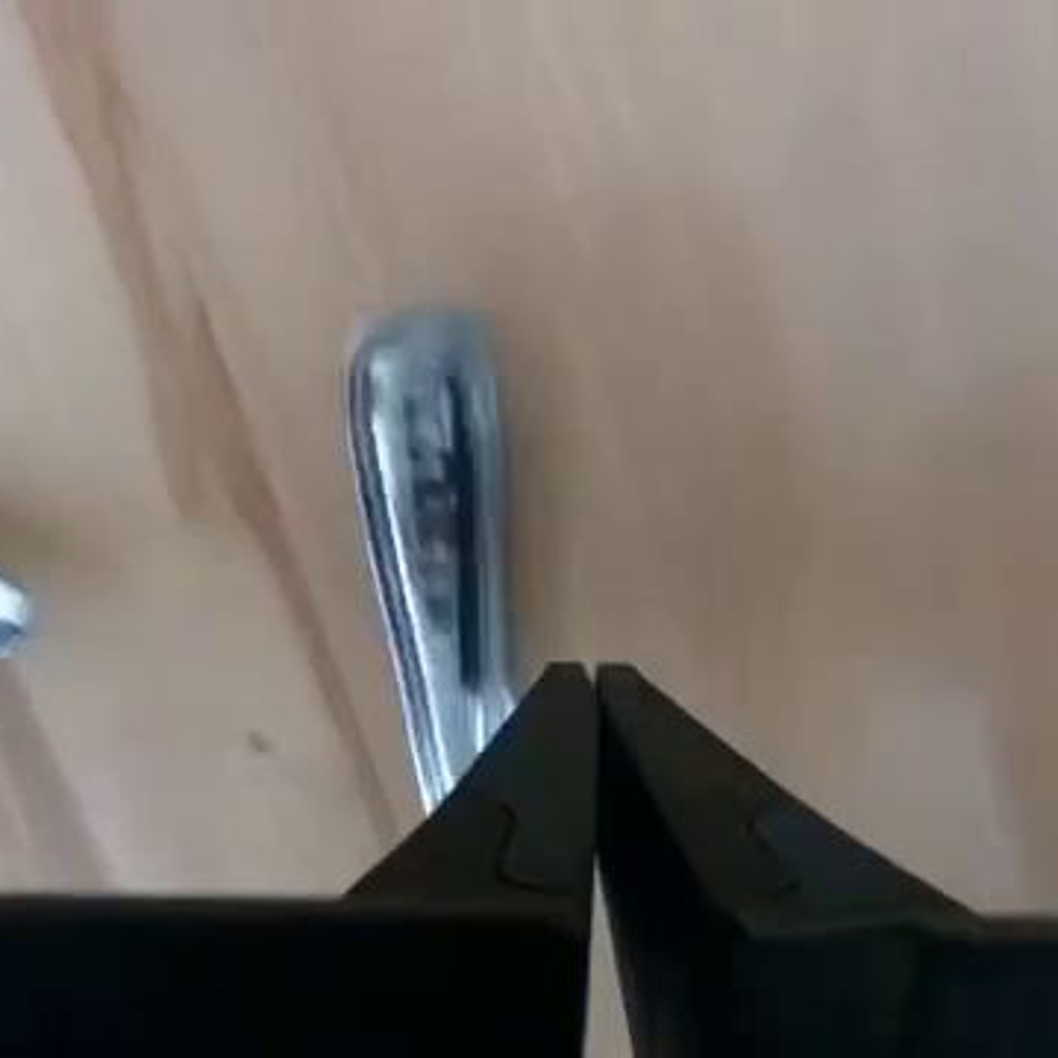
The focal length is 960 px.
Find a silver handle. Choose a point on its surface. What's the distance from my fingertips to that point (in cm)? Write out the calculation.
Where the fingertips would meet: pixel (588, 701), depth ≈ 10.9 cm
Silver handle: pixel (421, 383), depth ≈ 11.2 cm
Forward = object depth - fingertip depth = 11.2 - 10.9 = 0.3 cm
Right of the fingertips ≈ -1.9 cm
Down from the fingertips ≈ -3.7 cm
Total distance = sqrt(forward^2 + right^2 + down^2) = sqrt(0.3^2 + (-1.9)^2 + (-3.7)^2) = 4.2 cm
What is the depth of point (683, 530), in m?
0.116
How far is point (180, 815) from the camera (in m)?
0.138
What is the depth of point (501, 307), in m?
0.113
